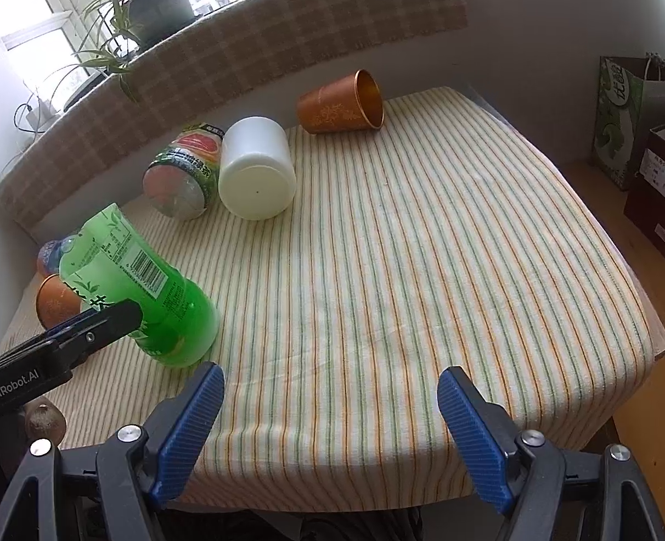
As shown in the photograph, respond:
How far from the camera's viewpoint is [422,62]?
0.41 meters

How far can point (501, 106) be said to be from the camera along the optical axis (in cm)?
47.0

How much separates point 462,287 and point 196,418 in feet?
0.58

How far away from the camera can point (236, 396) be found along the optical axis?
205 millimetres

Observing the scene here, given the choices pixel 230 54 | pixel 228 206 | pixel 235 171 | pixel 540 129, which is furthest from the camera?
pixel 540 129

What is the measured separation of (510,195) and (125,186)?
58.2 centimetres

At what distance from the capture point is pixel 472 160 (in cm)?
28.2

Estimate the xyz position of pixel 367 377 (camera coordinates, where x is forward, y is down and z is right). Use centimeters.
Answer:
(19.0, 6.2, 2.1)

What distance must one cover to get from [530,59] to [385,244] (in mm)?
459

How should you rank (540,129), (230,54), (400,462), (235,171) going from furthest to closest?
(540,129) → (230,54) → (235,171) → (400,462)

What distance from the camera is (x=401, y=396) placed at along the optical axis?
0.578 ft

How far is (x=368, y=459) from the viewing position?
0.16 meters

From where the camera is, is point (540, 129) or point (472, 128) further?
point (540, 129)

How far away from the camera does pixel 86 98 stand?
0.38m

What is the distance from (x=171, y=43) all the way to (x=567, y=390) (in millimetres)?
557

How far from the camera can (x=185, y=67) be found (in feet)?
1.25

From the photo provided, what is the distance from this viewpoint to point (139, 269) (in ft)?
0.59

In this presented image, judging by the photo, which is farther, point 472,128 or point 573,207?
point 472,128

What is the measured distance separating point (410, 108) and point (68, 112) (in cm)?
53.4

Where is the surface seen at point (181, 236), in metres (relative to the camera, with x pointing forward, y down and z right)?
(0.349, -0.038, -0.168)

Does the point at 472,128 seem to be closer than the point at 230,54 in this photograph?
Yes

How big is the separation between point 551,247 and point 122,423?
1.158 feet

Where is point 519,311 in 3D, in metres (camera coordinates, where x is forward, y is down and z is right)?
(0.183, 0.024, 0.115)
